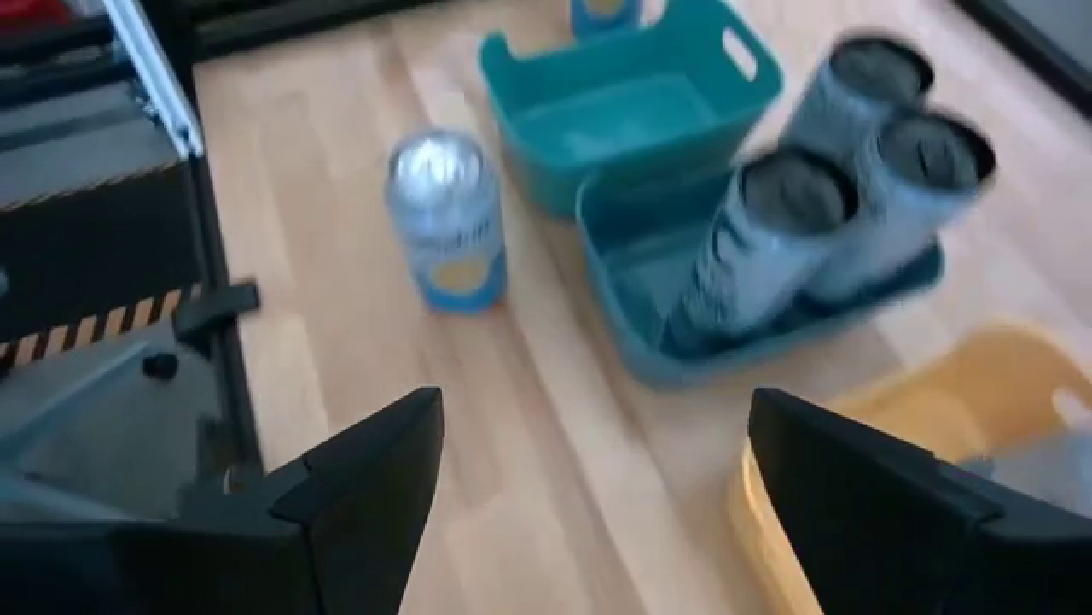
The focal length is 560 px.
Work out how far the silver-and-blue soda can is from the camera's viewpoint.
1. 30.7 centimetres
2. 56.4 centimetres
1
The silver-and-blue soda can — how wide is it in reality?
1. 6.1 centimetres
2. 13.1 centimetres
1
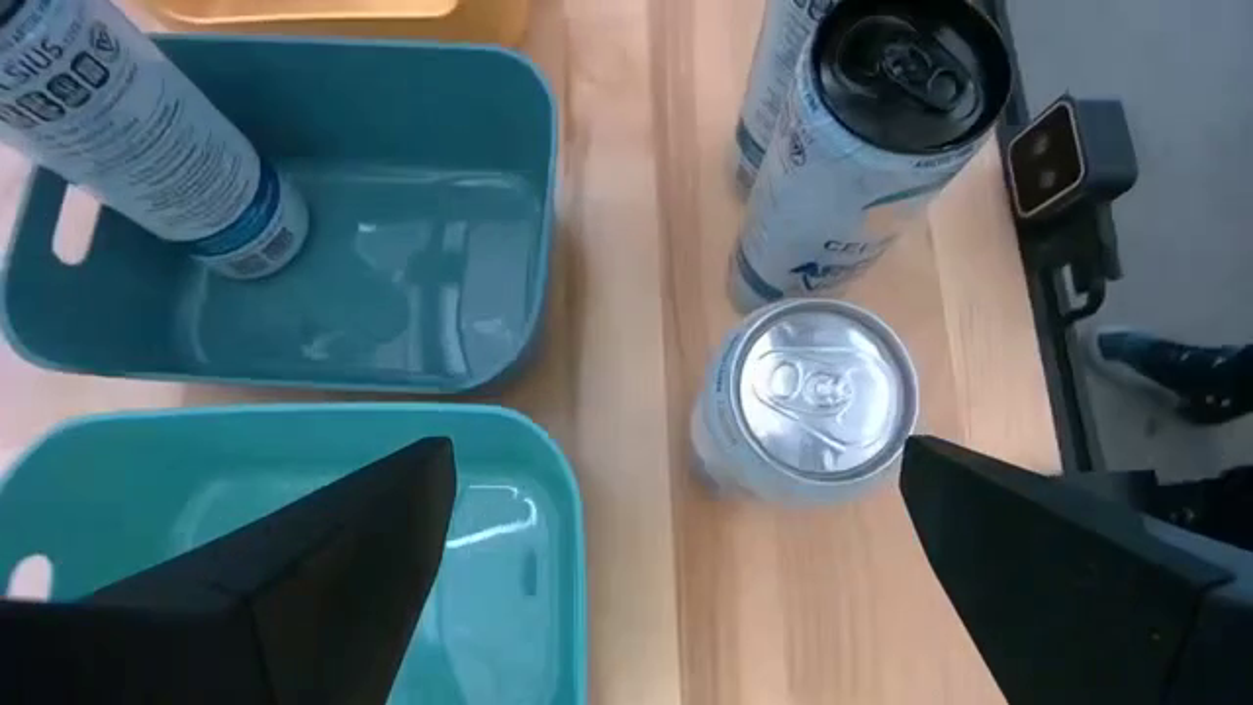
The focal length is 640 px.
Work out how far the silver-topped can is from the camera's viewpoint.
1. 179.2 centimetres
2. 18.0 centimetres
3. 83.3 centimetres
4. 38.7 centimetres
2
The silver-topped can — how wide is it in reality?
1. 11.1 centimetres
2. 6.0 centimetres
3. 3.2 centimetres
2
